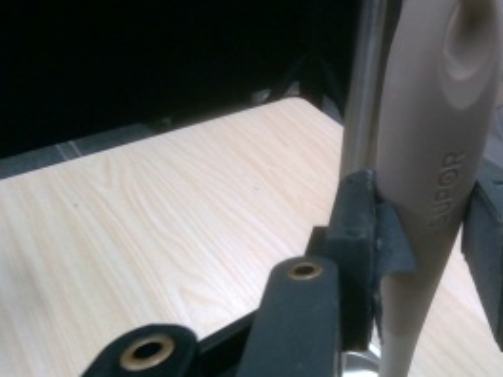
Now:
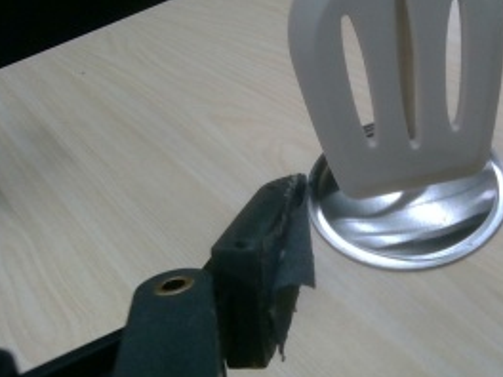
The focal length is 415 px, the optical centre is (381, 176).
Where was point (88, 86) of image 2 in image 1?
[78, 223]
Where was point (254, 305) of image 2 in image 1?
on the gripper
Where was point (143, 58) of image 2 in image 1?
[134, 199]
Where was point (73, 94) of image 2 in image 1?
[62, 229]
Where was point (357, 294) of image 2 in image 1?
out of view
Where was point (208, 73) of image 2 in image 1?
[188, 234]
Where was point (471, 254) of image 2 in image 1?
out of view
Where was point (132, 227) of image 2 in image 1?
out of view
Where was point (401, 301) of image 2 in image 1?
out of view
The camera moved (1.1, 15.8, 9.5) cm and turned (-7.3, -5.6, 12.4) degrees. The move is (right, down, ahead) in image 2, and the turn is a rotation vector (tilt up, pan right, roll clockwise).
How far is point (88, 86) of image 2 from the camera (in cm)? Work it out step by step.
Same point in image 1: (78, 223)
Lens distortion: small
Without the rotation = (78, 223) rotated by (7.3, 5.6, -12.4) degrees = (150, 224)
Parallax in y = 224 − 86 = 138 px
Pixels from centre = 224 − 176 = 48 px
Depth = (focal length × move down − pixels from centre × move ahead) / parallax = (415 × 15.8 − 48 × 9.5) / 138 = (6557 − 456) / 138 = 6101 / 138 = 44.2 cm
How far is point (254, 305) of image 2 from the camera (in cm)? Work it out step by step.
Same point in image 1: it moves with the camera, so can't triangulate
Estimated depth ≈ 7.0 cm
